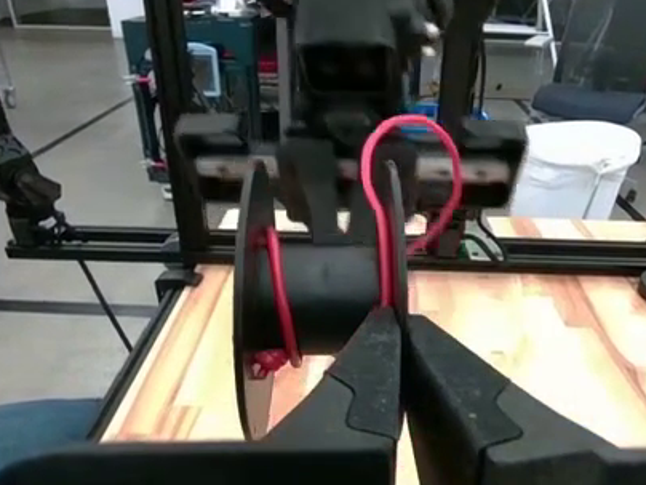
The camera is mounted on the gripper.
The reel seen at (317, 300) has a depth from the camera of 0.129 m.
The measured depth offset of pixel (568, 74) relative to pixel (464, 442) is 2.752 m.
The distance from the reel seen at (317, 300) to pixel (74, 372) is 1.764 m.
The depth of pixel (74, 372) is 1.662 m.
